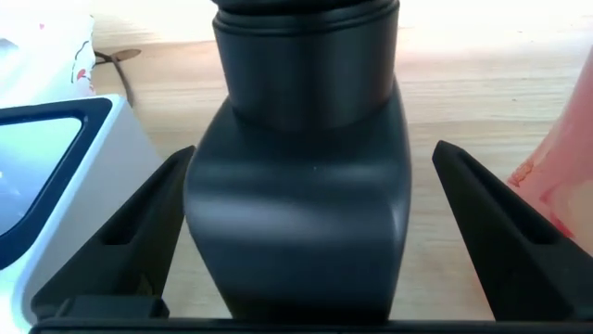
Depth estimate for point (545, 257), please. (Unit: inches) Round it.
Point (545, 257) sits about 3 in away.

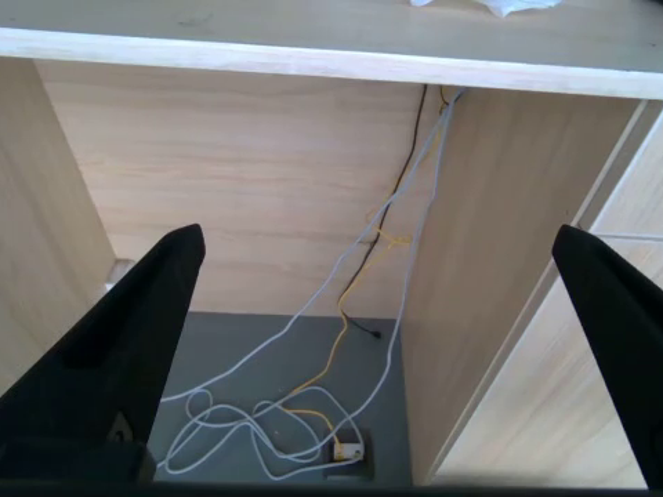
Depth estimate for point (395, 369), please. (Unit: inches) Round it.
Point (395, 369) sits about 49 in away.

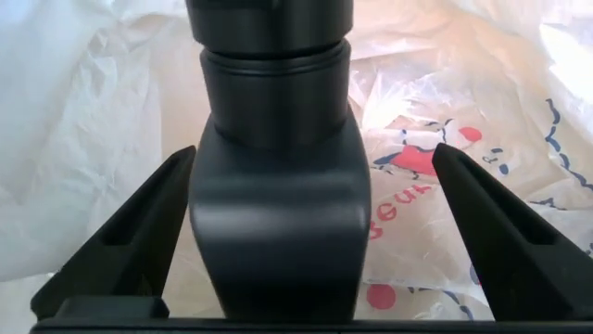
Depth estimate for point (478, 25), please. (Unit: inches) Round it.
Point (478, 25) sits about 8 in away.

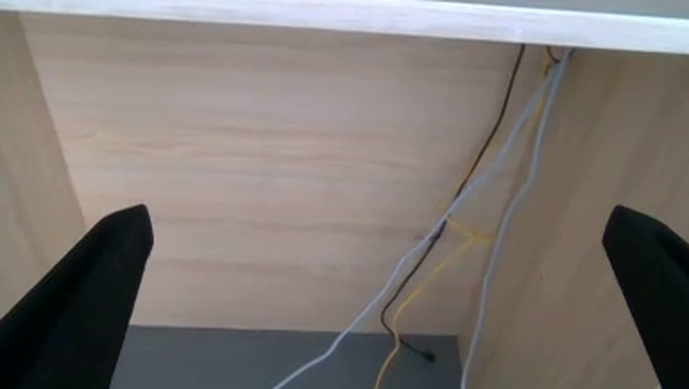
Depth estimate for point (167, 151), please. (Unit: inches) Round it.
Point (167, 151) sits about 40 in away.

